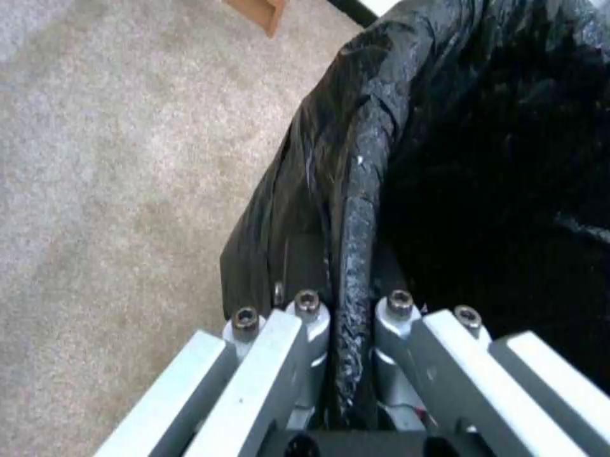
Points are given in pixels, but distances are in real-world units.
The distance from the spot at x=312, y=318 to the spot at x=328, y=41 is 0.889 m.
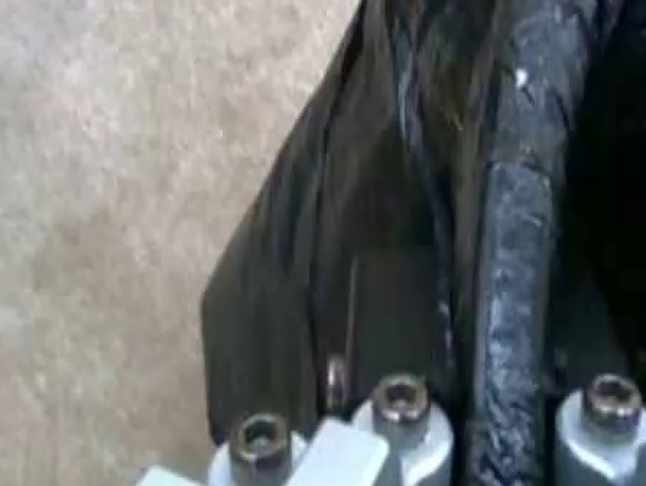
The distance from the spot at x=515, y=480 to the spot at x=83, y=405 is 0.352 m.
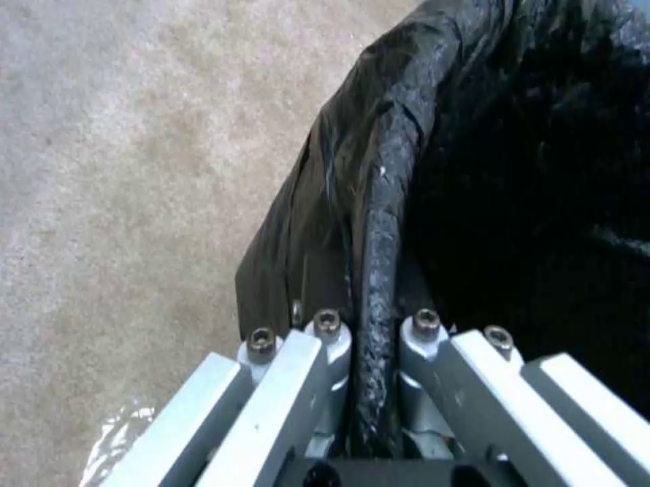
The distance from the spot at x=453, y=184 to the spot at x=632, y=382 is 0.147 m.
